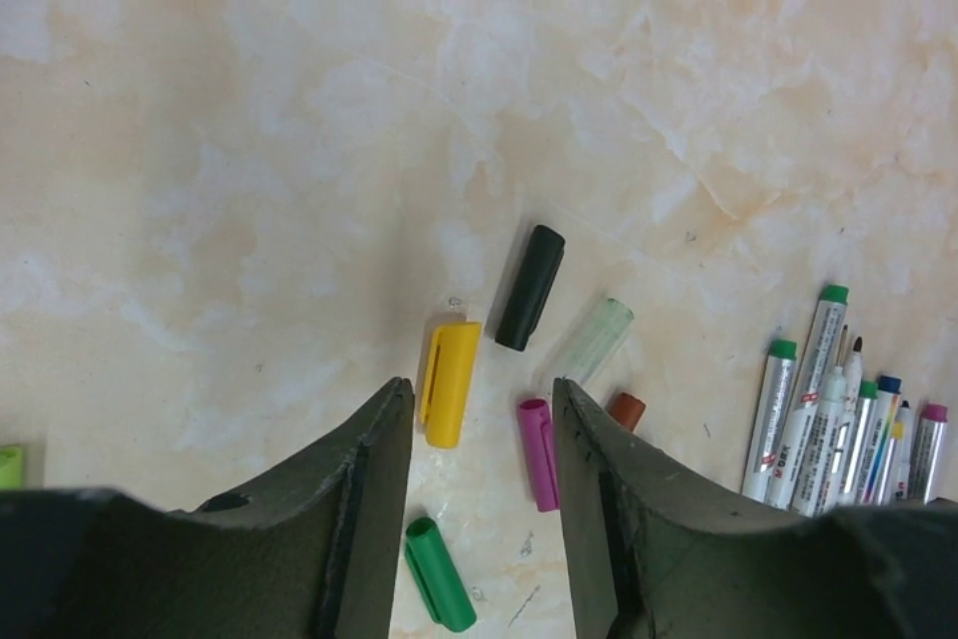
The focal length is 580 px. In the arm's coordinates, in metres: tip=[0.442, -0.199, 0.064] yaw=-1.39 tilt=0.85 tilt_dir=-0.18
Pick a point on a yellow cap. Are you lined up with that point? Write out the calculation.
Yellow cap: at (454, 342)
Spot straight below the gripper: (437, 370)
Error right in the image ≈ 0.005 m
Error up in the image ≈ 0.009 m
Image right, in the arm's axes = (cos(yaw), sin(yaw)) = (cos(-1.39), sin(-1.39)) = (0.180, -0.984)
Image up, in the arm's axes = (-sin(yaw), cos(yaw)) = (0.984, 0.180)
Move = error right × image right + error up × image up = 0.005 × (0.180, -0.984) + 0.009 × (0.984, 0.180) = (0.010, -0.003) m
New position = tip + move = (0.442, -0.199) + (0.010, -0.003) = (0.452, -0.202) m
Length of the move = √(0.010² + (-0.003)²) = 0.010 m
Lined up (within 0.02 m)? 0.010 < 0.02, so yes
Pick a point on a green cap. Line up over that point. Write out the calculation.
Green cap: at (427, 553)
Spot straight below the gripper: (437, 370)
Error right in the image ≈ -0.003 m
Error up in the image ≈ -0.061 m
Image right, in the arm's axes = (cos(yaw), sin(yaw)) = (cos(-1.39), sin(-1.39)) = (0.180, -0.984)
Image up, in the arm's axes = (-sin(yaw), cos(yaw)) = (0.984, 0.180)
Move = error right × image right + error up × image up = -0.003 × (0.180, -0.984) + (-0.061) × (0.984, 0.180) = (-0.061, -0.008) m
New position = tip + move = (0.442, -0.199) + (-0.061, -0.008) = (0.381, -0.207) m
Length of the move = √((-0.061)² + (-0.008)²) = 0.062 m
Lined up before moving (within 0.02 m)? 0.062 ≥ 0.02, so no
